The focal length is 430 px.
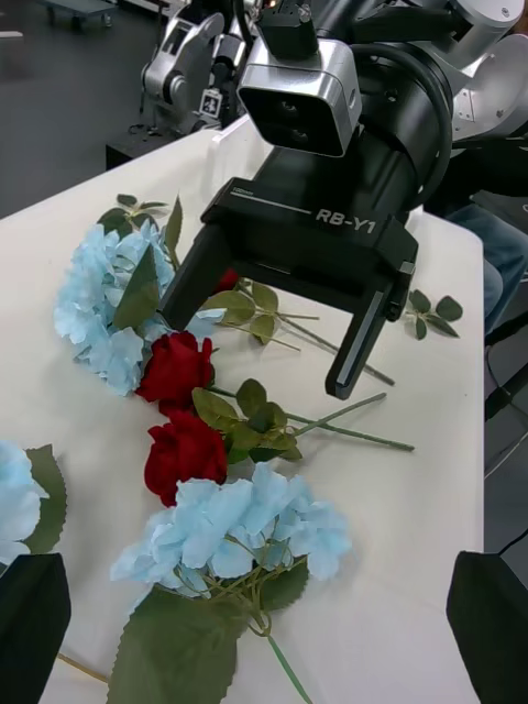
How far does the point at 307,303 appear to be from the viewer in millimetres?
651

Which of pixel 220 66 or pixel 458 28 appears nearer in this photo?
pixel 458 28

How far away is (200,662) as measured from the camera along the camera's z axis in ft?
0.992

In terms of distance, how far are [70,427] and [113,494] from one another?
8.4cm

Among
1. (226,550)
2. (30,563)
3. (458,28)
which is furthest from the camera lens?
(226,550)

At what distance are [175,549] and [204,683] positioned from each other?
9.9cm

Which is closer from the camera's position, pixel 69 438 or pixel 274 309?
pixel 69 438

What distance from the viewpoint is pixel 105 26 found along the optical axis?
469.0 centimetres

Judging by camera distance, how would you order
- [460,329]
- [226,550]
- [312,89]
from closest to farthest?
[312,89] → [226,550] → [460,329]

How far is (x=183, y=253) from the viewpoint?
2.187 ft

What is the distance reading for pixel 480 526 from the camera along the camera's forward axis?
444 mm

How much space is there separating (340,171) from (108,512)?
323mm

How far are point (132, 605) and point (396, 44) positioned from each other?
1.333 feet

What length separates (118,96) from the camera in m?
3.409

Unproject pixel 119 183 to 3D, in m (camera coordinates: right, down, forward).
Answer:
(-0.258, -0.307, 0.778)

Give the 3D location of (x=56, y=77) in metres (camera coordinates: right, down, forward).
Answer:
(-1.623, -2.180, 3.378)

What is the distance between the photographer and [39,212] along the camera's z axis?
65.6 centimetres

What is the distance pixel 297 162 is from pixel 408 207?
6.8 centimetres

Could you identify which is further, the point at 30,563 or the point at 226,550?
the point at 226,550

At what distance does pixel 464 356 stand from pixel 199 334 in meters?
0.400

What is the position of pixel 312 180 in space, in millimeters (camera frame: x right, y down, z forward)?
(27, -90, 224)

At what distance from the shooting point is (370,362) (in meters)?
0.590

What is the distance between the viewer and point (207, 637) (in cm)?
31.4
